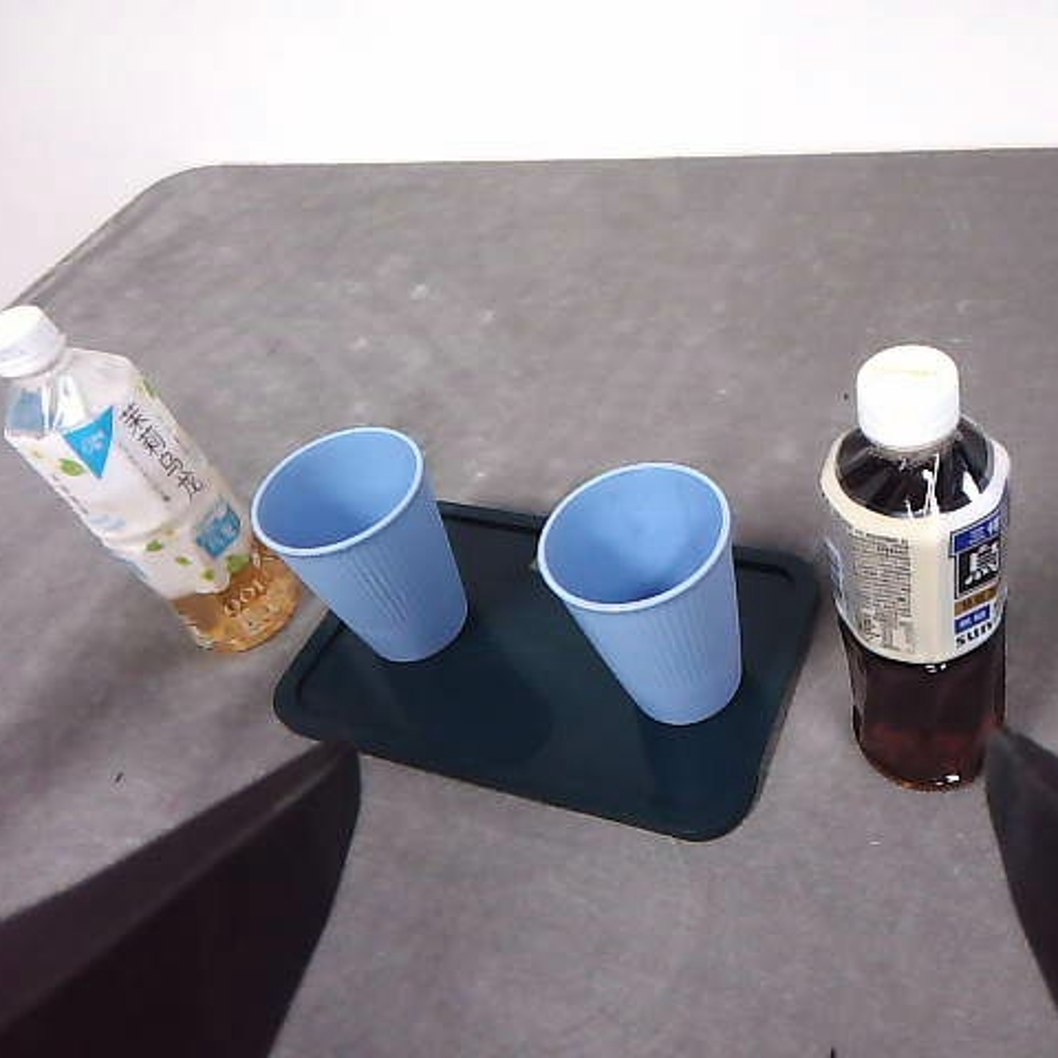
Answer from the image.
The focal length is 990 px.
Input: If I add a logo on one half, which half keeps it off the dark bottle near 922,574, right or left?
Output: Left.
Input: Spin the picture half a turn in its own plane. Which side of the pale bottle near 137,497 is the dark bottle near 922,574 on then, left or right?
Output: Left.
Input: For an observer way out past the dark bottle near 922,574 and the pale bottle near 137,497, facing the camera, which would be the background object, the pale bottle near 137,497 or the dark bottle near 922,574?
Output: The dark bottle.
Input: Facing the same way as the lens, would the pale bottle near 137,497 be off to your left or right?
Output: Left.
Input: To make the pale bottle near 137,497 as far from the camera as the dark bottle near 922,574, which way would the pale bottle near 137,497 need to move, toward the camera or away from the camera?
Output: Toward the camera.
